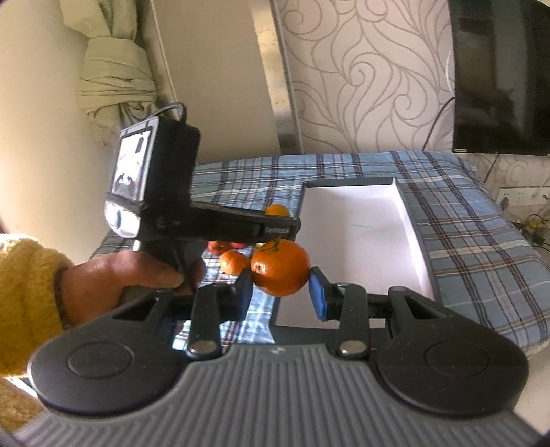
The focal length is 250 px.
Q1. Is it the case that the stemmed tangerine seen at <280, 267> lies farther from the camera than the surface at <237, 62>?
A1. no

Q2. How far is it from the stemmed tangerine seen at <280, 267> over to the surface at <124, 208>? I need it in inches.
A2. roughly 4.2 in

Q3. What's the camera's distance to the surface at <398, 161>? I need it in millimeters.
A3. roughly 545 mm

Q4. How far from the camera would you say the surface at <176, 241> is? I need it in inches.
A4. roughly 6.3 in

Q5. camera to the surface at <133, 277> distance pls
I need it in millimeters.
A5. roughly 148 mm

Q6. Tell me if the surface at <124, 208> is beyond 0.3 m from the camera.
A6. no

